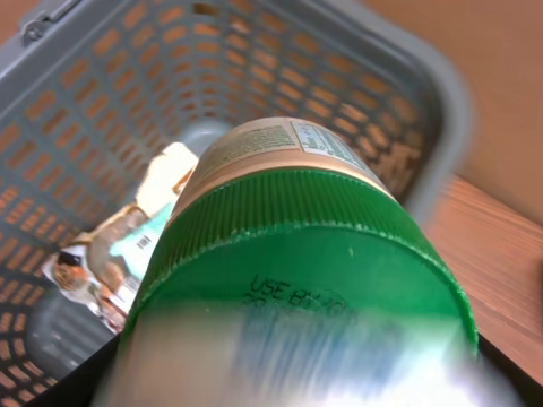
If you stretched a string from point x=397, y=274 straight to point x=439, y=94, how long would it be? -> Approximately 24.9 centimetres
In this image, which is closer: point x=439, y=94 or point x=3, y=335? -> Point x=439, y=94
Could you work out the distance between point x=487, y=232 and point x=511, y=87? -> Approximately 23.7 centimetres
